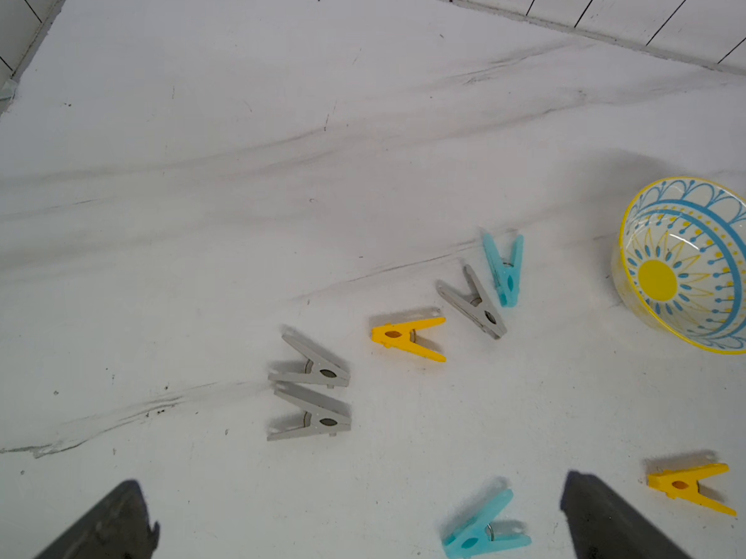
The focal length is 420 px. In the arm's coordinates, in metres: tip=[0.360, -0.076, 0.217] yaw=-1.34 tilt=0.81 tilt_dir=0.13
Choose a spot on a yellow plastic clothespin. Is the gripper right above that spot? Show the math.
Yellow plastic clothespin: at (675, 484)
Where the gripper would land: (314, 440)
Offset right in the picture ≈ 0.250 m
Offset up in the picture ≈ -0.028 m
Picture right, in the arm's axes = (cos(yaw), sin(yaw)) = (cos(-1.34), sin(-1.34)) = (0.229, -0.973)
Picture up, in the arm's axes = (-sin(yaw), cos(yaw)) = (0.973, 0.229)
Move = offset right * picture right + offset up * picture up = 0.250 * (0.229, -0.973) + (-0.028) * (0.973, 0.229) = (0.030, -0.250) m
New position = tip + move = (0.360, -0.076) + (0.030, -0.250) = (0.390, -0.326) m
Distance to move = sqrt(0.030^2 + (-0.250)^2) = 0.252 m
Lined up (within 0.02 m)? 0.252 >= 0.02, so no
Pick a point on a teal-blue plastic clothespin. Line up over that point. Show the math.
Teal-blue plastic clothespin: at (470, 542)
Where the gripper would land: (314, 440)
Offset right in the picture ≈ 0.101 m
Offset up in the picture ≈ -0.057 m
Picture right, in the arm's axes = (cos(yaw), sin(yaw)) = (cos(-1.34), sin(-1.34)) = (0.229, -0.973)
Picture up, in the arm's axes = (-sin(yaw), cos(yaw)) = (0.973, 0.229)
Move = offset right * picture right + offset up * picture up = 0.101 * (0.229, -0.973) + (-0.057) * (0.973, 0.229) = (-0.032, -0.111) m
New position = tip + move = (0.360, -0.076) + (-0.032, -0.111) = (0.328, -0.187) m
Distance to move = sqrt((-0.032)^2 + (-0.111)^2) = 0.116 m
Already lined up (within 0.02 m)? 0.116 >= 0.02, so no
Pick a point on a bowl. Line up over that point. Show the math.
Bowl: at (701, 270)
Where the gripper would land: (314, 440)
Offset right in the picture ≈ 0.300 m
Offset up in the picture ≈ 0.114 m
Picture right, in the arm's axes = (cos(yaw), sin(yaw)) = (cos(-1.34), sin(-1.34)) = (0.229, -0.973)
Picture up, in the arm's axes = (-sin(yaw), cos(yaw)) = (0.973, 0.229)
Move = offset right * picture right + offset up * picture up = 0.300 * (0.229, -0.973) + 0.114 * (0.973, 0.229) = (0.180, -0.266) m
New position = tip + move = (0.360, -0.076) + (0.180, -0.266) = (0.540, -0.342) m
Distance to move = sqrt(0.180^2 + (-0.266)^2) = 0.321 m
Already lined up (within 0.02 m)? 0.321 >= 0.02, so no
